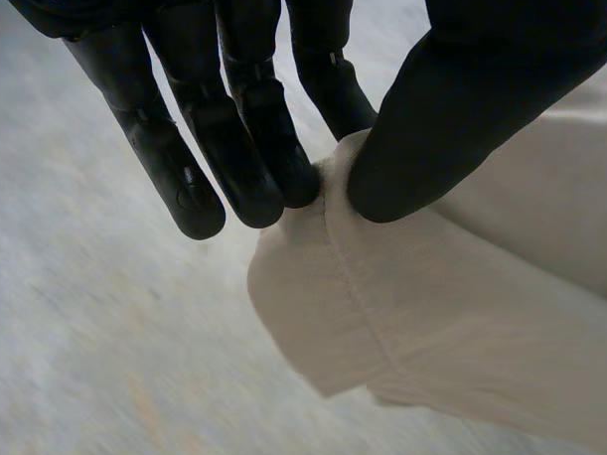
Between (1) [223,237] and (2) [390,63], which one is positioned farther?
(2) [390,63]

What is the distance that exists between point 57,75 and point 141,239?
19.45 inches

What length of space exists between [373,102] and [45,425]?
75.2 cm

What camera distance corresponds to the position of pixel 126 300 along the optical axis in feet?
1.93

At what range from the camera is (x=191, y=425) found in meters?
0.50

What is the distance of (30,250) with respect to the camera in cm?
63.6

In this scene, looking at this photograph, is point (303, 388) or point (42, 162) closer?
point (303, 388)

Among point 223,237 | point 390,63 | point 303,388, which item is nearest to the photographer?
point 303,388

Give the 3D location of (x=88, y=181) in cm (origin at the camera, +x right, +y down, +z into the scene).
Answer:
(-38.8, -8.4, 70.3)

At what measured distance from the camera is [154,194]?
684mm

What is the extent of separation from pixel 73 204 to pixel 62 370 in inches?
11.26

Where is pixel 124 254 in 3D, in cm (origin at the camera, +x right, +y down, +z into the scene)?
(-28.8, 4.4, 62.5)

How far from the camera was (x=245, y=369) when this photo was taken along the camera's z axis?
0.53 meters

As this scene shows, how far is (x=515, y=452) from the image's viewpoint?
47.4cm

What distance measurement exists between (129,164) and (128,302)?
0.894 ft

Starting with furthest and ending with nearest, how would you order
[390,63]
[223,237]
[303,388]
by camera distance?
[390,63]
[223,237]
[303,388]

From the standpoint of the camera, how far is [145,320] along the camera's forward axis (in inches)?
22.46

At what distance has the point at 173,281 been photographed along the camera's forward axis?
1.969 ft

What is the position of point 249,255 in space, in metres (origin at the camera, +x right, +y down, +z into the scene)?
(-0.085, 0.045, 0.621)

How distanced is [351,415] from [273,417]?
100mm

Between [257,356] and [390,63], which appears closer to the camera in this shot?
[257,356]

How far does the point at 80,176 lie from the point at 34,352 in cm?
31.5

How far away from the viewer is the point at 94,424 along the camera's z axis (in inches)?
19.82
